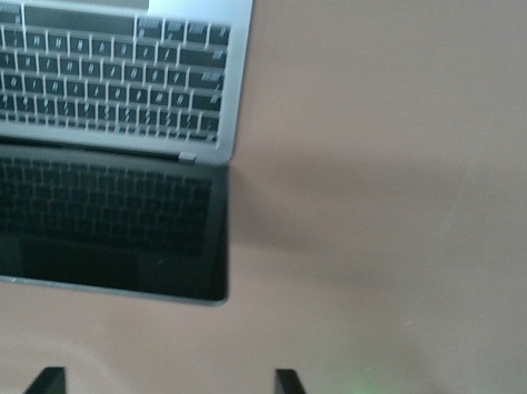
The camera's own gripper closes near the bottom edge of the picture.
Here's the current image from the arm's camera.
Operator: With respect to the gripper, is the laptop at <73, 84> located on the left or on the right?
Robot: Hmm, left.
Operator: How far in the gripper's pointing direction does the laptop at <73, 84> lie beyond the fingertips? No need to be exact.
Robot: Around 24 cm forward.
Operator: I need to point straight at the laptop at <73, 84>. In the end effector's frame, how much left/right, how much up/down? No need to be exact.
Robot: You'd move 10 cm left and 16 cm up.
